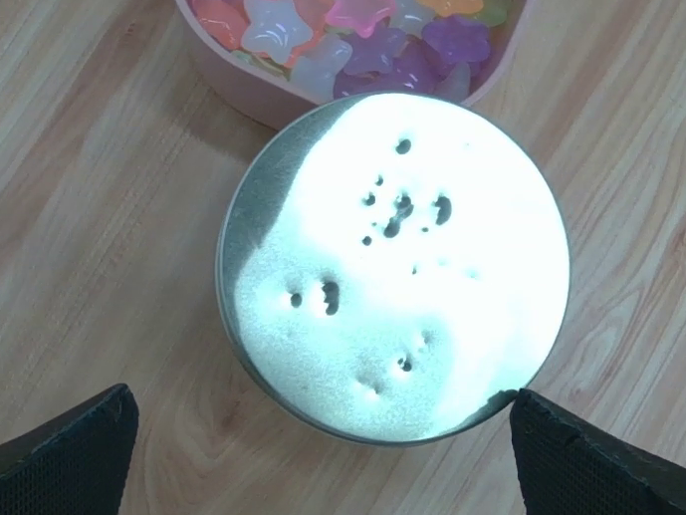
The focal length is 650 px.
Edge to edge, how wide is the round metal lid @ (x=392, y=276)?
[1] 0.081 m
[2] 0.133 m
[1] 0.081 m
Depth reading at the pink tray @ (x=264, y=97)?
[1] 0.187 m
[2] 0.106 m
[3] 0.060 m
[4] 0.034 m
[1] 0.187 m
